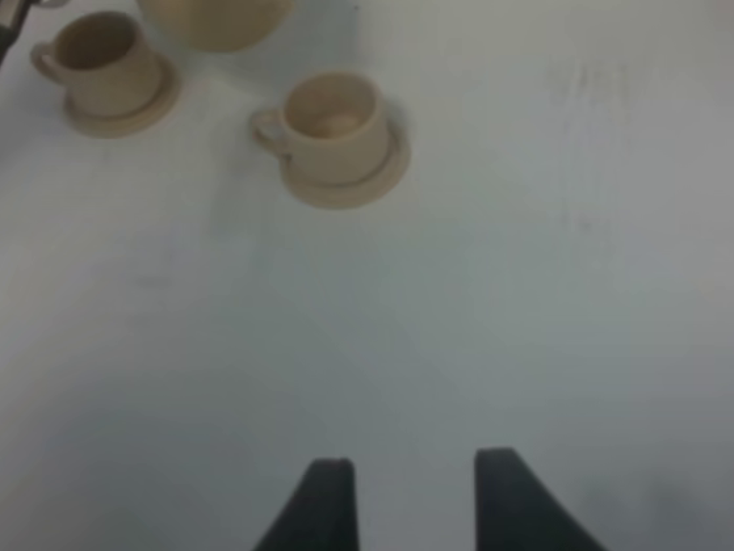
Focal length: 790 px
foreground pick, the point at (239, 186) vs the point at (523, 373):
the point at (523, 373)
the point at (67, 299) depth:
15 inches
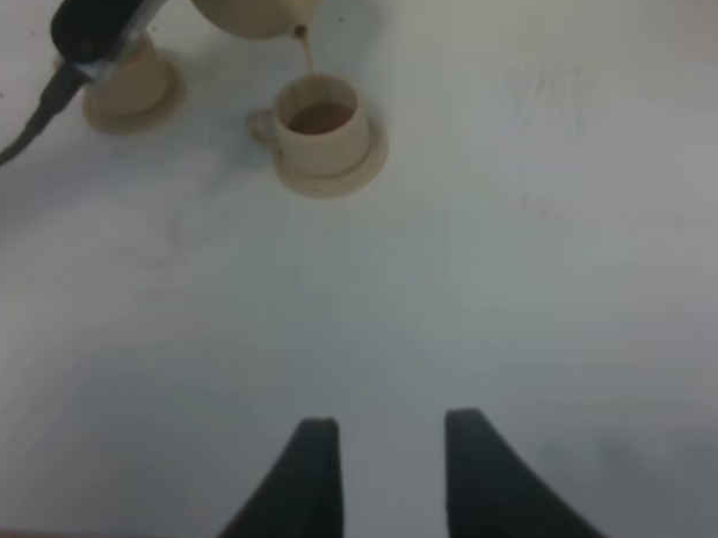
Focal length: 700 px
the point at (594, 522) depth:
11 inches
